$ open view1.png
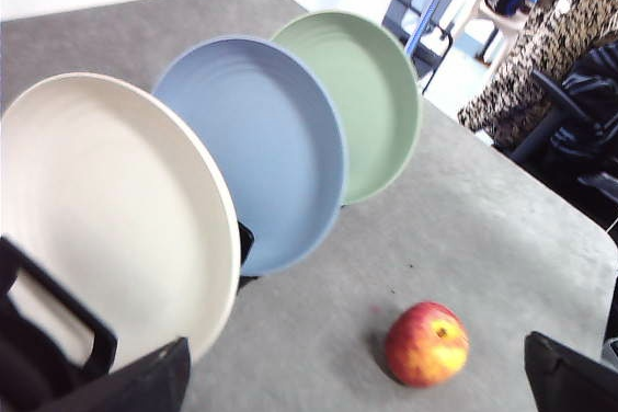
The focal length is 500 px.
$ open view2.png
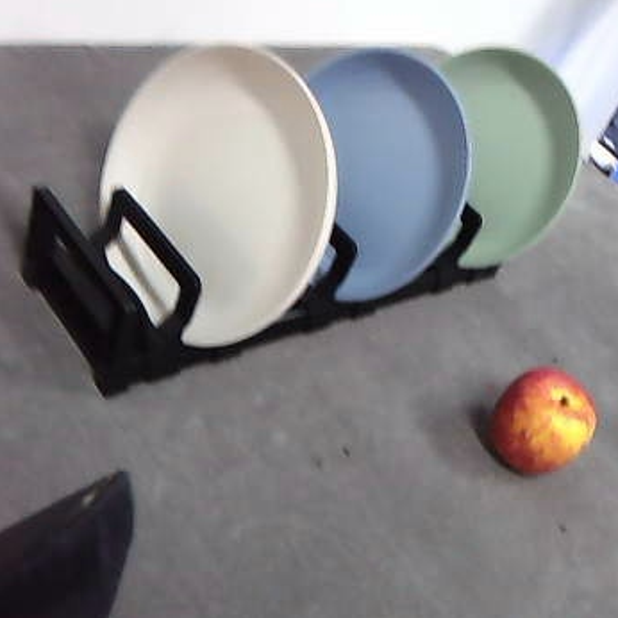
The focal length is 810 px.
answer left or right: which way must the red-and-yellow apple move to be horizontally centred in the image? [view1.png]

left

